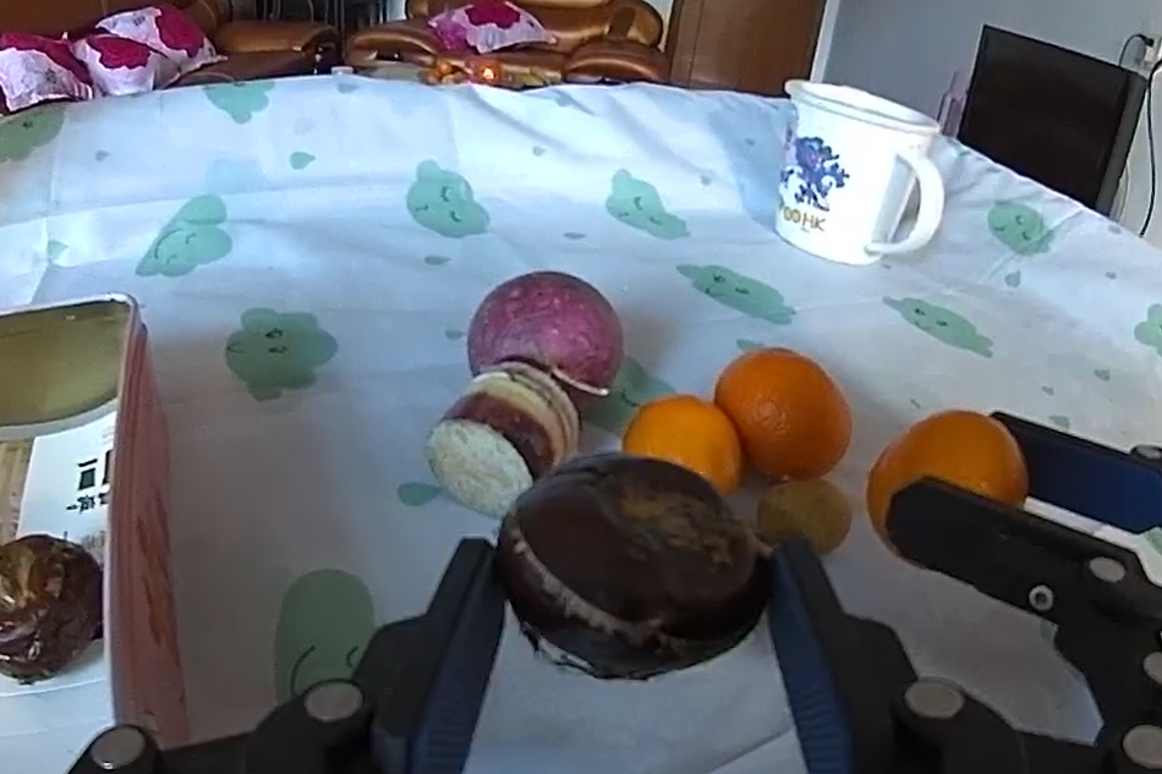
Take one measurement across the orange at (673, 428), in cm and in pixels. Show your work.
Real size ~ 3.4 cm
Edge pixels: (636, 413), (742, 458)
Size in the image = sqrt((742 - 636)**2 + (458 - 413)**2) = 115 px
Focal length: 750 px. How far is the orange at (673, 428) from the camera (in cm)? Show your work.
Distance from the camera = focal length * real size / size in the image = 750 * 3.4 / 115 = 22.2 cm
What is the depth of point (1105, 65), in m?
1.256
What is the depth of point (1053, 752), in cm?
6.9
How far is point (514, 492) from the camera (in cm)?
20.4
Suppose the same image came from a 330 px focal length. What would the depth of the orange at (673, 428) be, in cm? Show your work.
Distance from the camera = focal length * real size / size in the image = 330 * 3.4 / 115 = 9.8 cm
